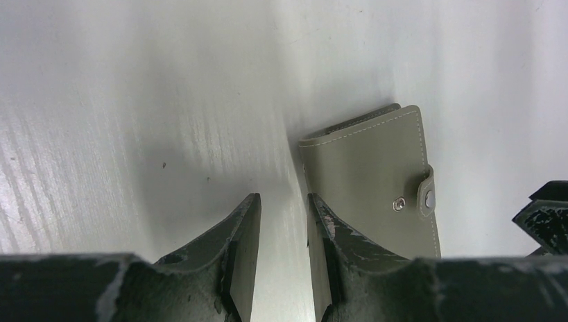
The surface at (64,61) has a depth from the camera of 110mm.
The surface at (557,121) has a depth from the camera of 305mm.
The surface at (69,242) has a depth from the camera of 116mm.
The surface at (433,118) has a depth from the camera of 211mm.
The surface at (39,243) has a depth from the camera of 112mm.
